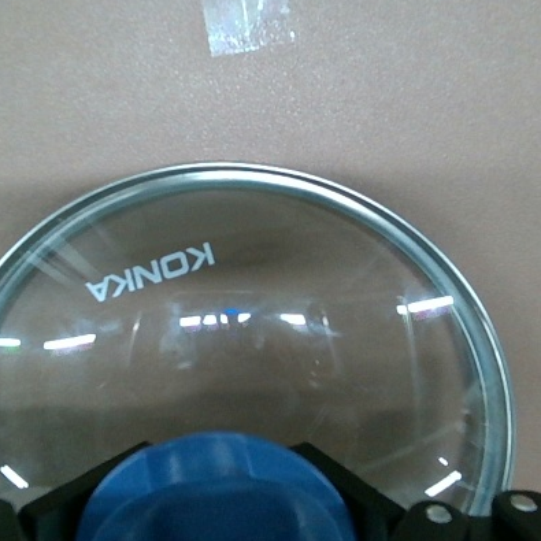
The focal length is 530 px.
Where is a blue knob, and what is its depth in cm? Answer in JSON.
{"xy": [218, 503], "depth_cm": 10.7}
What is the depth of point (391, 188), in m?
0.166
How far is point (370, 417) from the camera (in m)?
0.176
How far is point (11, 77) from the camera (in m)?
0.156
